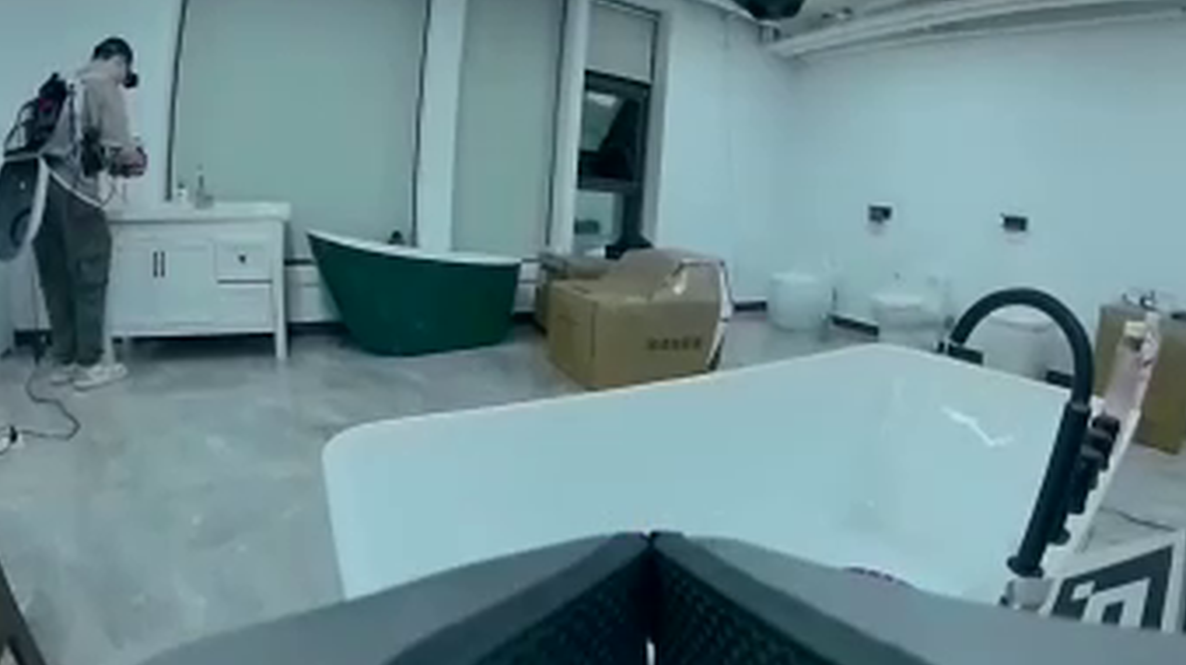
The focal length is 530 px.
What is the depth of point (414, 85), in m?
3.215
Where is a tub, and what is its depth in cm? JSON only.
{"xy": [404, 302], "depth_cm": 268.8}
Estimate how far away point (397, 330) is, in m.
2.722
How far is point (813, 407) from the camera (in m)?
1.282
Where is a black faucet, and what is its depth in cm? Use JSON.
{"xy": [1051, 512], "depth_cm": 48.1}
